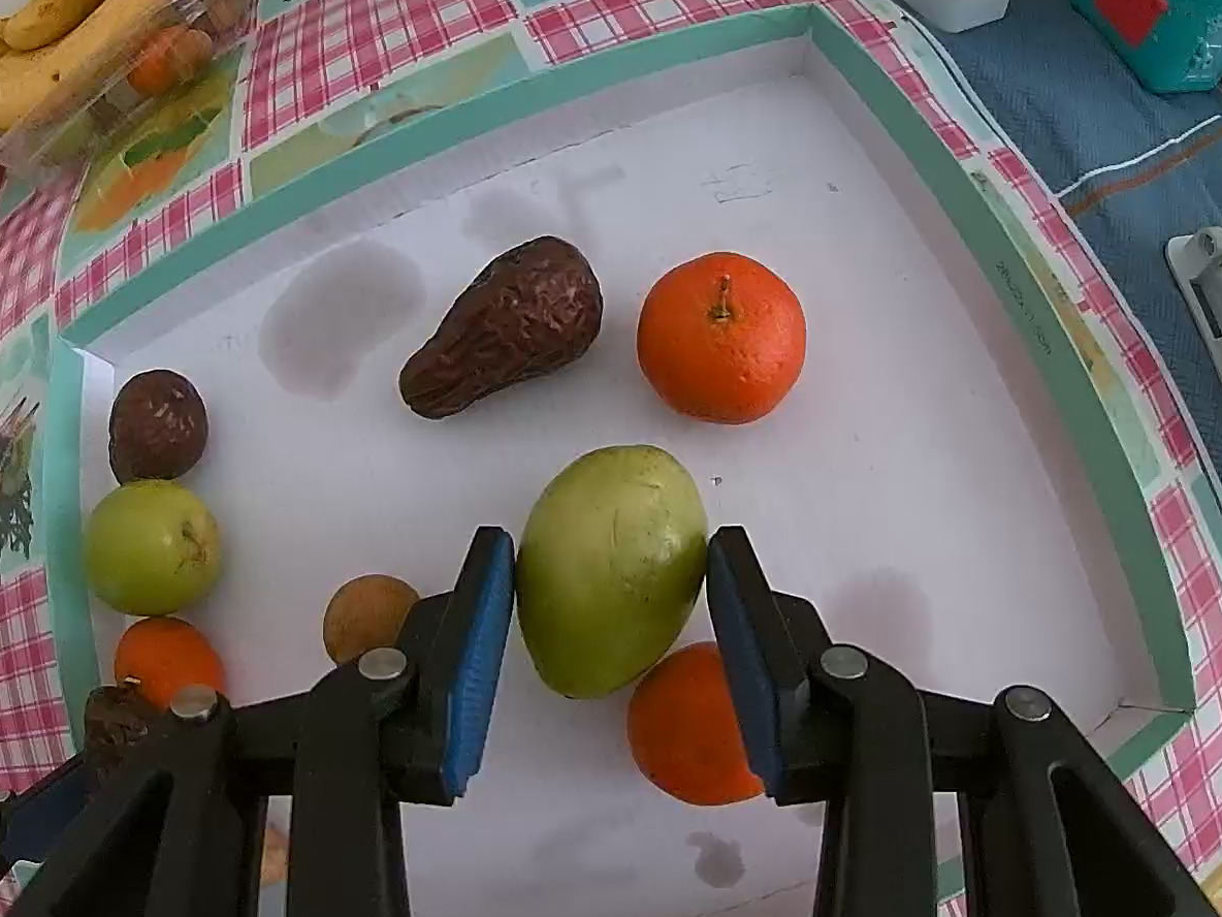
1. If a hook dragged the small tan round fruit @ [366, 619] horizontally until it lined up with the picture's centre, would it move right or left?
right
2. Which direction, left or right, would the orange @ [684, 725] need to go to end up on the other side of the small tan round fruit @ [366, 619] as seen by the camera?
left
